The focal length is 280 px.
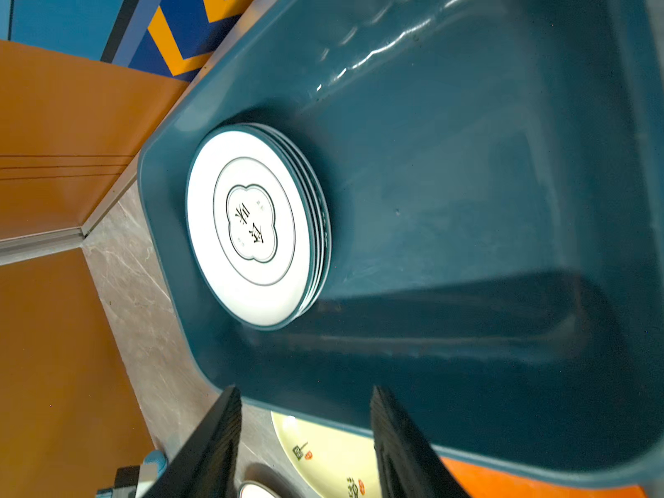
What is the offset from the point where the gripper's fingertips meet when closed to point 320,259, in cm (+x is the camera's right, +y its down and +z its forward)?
(0.0, -4.1, 12.5)

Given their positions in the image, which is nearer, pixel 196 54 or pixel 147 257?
pixel 196 54

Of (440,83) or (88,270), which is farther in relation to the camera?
(88,270)

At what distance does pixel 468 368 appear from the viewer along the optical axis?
0.659ft

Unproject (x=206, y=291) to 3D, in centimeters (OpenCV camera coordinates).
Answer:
(-14.9, 4.6, 31.8)

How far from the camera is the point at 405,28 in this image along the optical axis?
0.173 metres

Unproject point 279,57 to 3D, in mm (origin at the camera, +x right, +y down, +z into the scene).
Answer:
(-35, -118, 178)

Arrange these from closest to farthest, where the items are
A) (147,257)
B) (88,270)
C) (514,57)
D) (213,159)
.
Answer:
(514,57)
(213,159)
(147,257)
(88,270)

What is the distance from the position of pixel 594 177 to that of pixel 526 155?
3.1 centimetres

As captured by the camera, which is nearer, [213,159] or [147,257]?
[213,159]

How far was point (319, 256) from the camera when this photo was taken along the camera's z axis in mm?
220

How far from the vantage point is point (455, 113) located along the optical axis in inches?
6.99

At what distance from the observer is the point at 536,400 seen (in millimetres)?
168

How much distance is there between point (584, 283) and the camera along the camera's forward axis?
16.7 cm

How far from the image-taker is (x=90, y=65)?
0.250 m

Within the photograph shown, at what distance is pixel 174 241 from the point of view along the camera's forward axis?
0.297 meters

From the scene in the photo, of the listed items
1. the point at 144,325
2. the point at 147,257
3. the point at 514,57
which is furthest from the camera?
the point at 144,325

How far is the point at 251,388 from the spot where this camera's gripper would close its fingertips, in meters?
0.201

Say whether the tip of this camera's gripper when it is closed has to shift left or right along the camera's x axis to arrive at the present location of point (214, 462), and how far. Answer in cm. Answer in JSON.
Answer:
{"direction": "left", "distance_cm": 1.9}

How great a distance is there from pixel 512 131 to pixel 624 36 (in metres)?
0.073

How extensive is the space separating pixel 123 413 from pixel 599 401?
34.95 inches

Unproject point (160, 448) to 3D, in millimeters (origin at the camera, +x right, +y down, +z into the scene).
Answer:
(-419, 454, 656)

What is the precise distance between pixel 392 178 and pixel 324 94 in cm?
8.1

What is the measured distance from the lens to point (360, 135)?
0.688ft

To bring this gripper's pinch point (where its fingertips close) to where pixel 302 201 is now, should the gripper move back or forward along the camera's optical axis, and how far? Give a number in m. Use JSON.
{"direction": "forward", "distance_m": 0.110}

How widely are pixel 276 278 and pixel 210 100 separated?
150 mm

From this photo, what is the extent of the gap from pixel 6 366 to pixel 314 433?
69.8 cm
